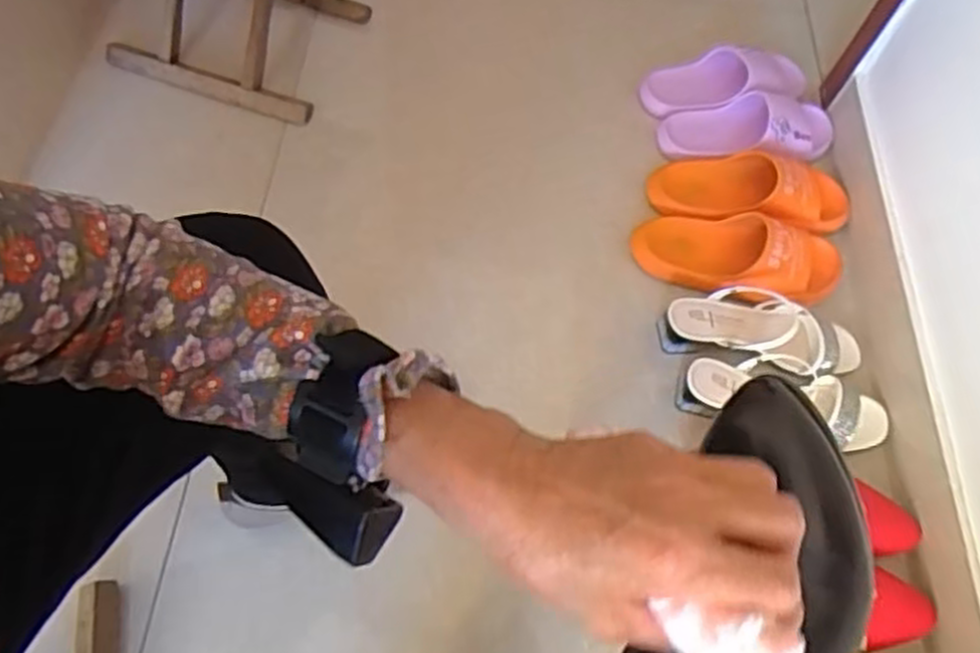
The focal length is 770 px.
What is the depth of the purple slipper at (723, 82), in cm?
114.7
